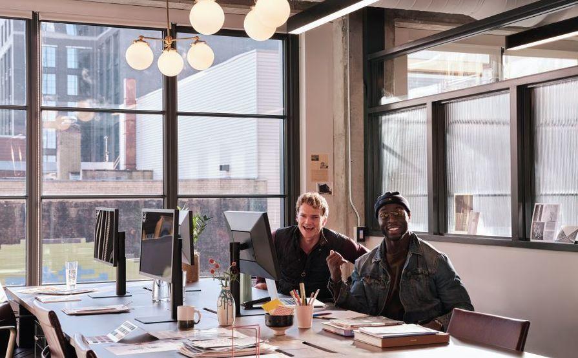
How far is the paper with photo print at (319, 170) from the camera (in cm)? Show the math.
Edge pixels: (319, 154), (319, 182)
True size ≈ 26.7 cm
Size in pixels = 182 - 154 = 28 px
Focal length ≈ 710 px
Distance from the camera = focal length × true size / size in pixels = 710 × 26.7 / 28 = 677.0 cm
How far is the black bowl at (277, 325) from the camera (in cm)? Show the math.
Edge pixels: (264, 323), (293, 323)
True size ≈ 12.2 cm
Size in pixels = 293 - 264 = 29 px
Distance from the camera = focal length × true size / size in pixels = 710 × 12.2 / 29 = 298.7 cm
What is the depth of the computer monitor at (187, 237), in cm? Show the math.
Edge pixels: (185, 209), (187, 264)
True size ≈ 29.4 cm
Size in pixels = √((187 - 185)² + (264 - 209)²) = 55 px
Distance from the camera = focal length × true size / size in pixels = 710 × 29.4 / 55 = 379.5 cm
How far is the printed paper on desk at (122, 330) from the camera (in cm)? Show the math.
Edge pixels: (110, 340), (133, 323)
True size ≈ 12.5 cm
Size in pixels = √((133 - 110)² + (340 - 323)²) = 29 px
Distance from the camera = focal length × true size / size in pixels = 710 × 12.5 / 29 = 306.0 cm
